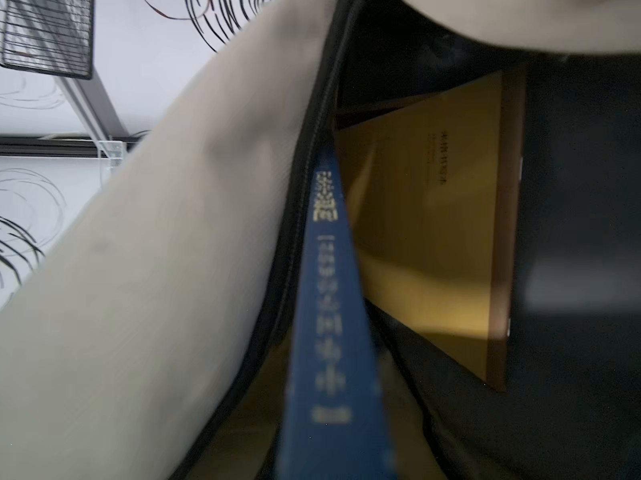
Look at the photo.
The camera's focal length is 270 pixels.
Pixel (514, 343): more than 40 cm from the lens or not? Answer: Nope.
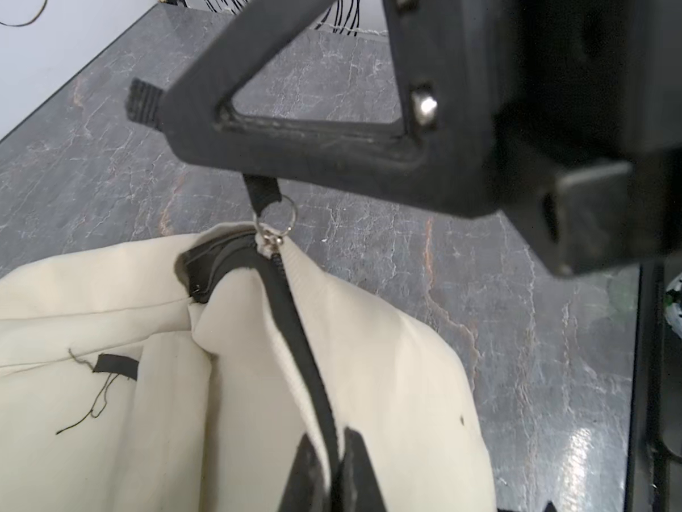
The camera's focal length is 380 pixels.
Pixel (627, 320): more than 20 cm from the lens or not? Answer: Yep.
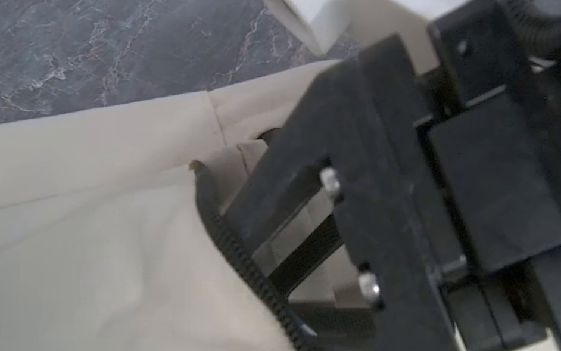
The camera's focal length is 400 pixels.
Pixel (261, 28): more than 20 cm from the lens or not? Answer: Yep.
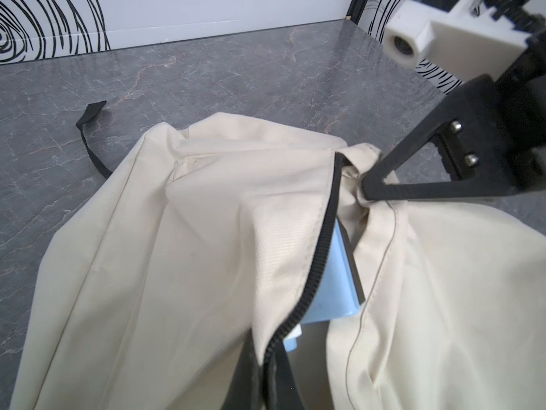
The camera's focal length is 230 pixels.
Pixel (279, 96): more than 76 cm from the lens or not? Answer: Nope.
